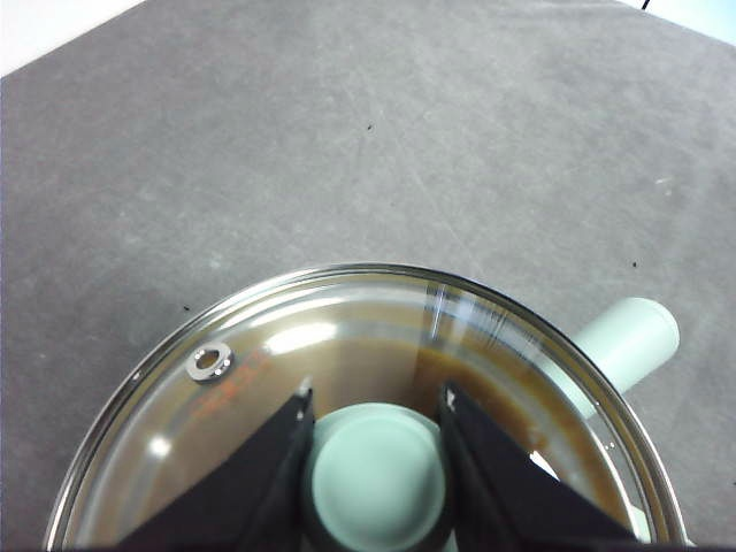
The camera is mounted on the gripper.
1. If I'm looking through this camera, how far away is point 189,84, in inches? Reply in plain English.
Point 189,84 lies at roughly 18.4 inches from the camera.
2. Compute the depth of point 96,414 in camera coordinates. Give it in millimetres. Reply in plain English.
Point 96,414 lies at roughly 300 millimetres from the camera.
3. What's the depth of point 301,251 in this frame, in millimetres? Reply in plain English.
Point 301,251 lies at roughly 376 millimetres from the camera.
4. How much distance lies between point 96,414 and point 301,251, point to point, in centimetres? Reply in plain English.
The actual distance between point 96,414 and point 301,251 is close to 16.3 centimetres.
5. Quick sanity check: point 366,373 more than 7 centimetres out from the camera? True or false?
true
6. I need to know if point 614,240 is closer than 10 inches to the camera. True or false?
false
